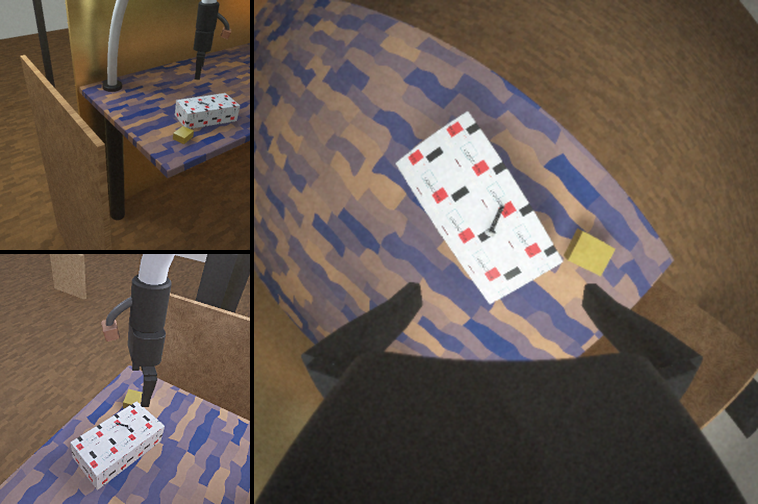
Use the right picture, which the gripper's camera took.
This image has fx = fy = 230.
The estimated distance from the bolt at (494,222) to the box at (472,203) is 0.033 m.
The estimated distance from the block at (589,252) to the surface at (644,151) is 1.195 m.
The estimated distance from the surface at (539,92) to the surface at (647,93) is 0.696 m.
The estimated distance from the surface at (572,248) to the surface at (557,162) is 0.123 m.
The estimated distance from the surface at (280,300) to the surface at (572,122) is 1.394 m.
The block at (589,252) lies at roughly 0.305 m from the camera.
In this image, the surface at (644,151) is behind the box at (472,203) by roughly 0.837 m.
